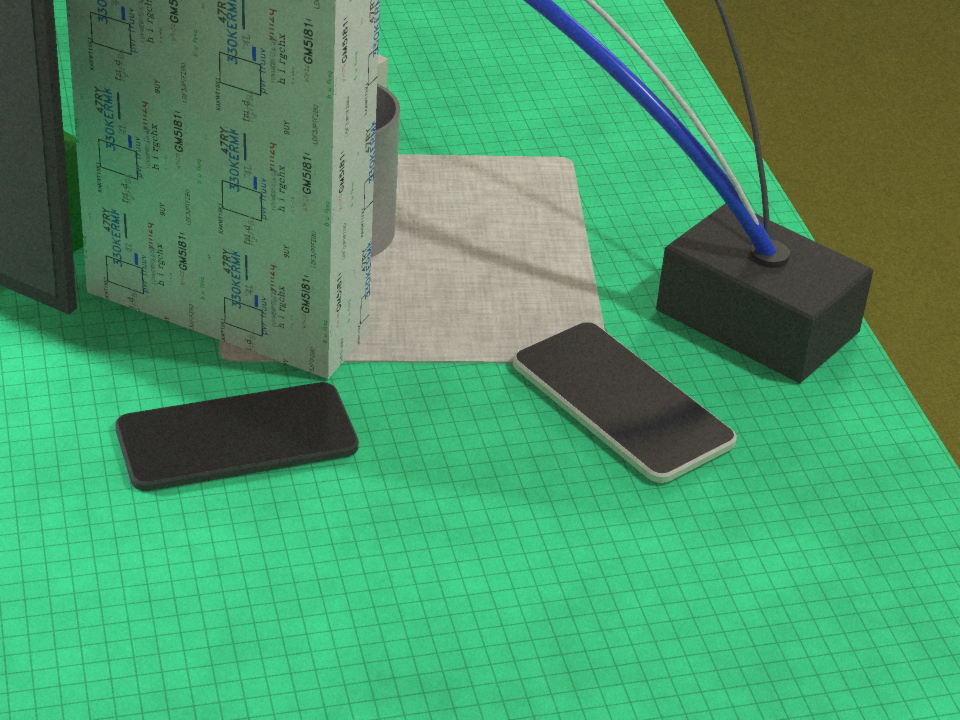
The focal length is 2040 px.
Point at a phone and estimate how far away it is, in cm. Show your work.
Location: (235, 436)
Opposite edges: (123, 454), (347, 416)
Apparent size = sqrt((347 - 123)^2 + (454 - 416)^2) = 227 px
Physical size ≈ 14.9 cm
Depth = focal length * physical size / apparent size = 2040 * 14.9 / 227 = 133.9 cm
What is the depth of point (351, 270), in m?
1.361
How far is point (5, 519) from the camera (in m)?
1.262
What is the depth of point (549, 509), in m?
1.300
